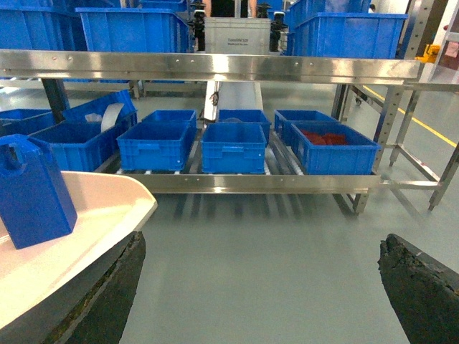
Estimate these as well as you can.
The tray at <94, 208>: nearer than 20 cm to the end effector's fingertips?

No

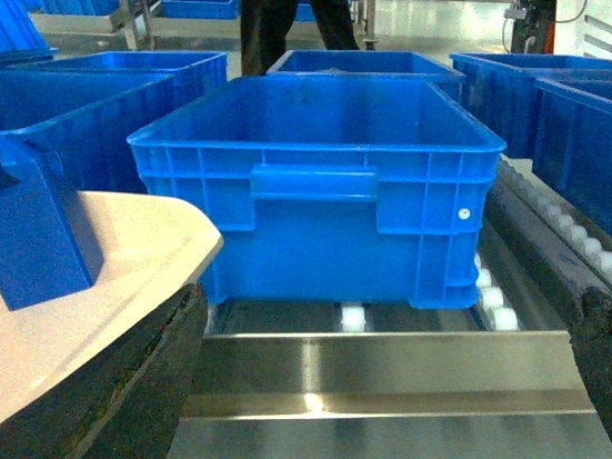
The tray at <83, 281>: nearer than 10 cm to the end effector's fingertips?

No

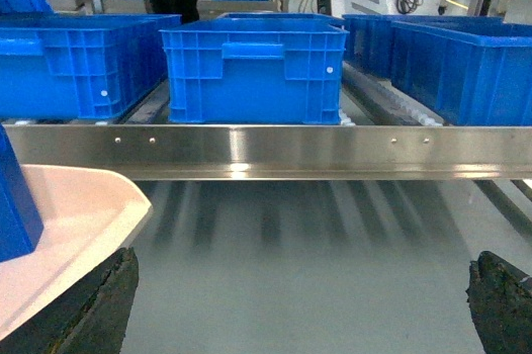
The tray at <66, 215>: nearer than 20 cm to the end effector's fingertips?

No

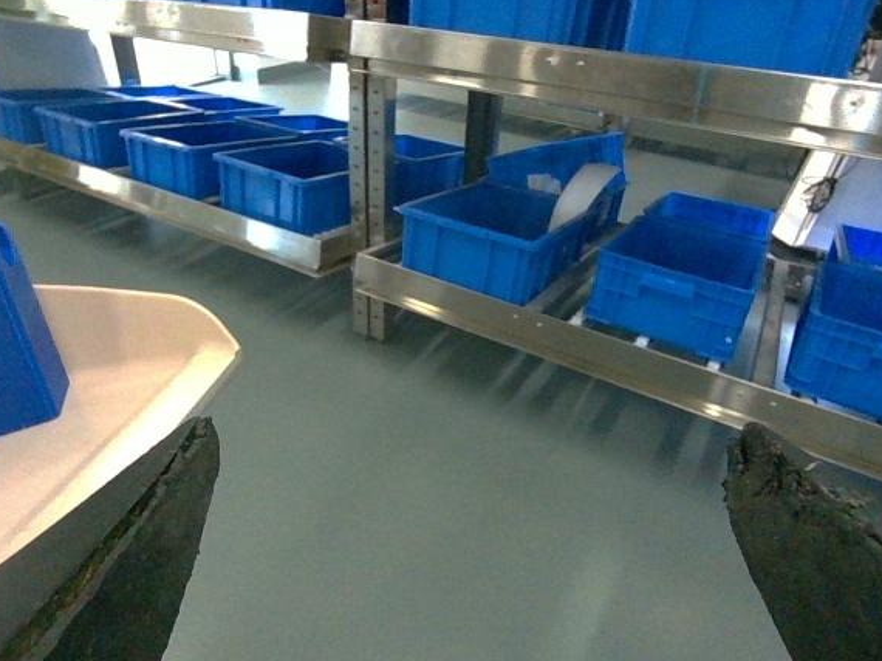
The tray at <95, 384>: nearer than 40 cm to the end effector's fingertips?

Yes

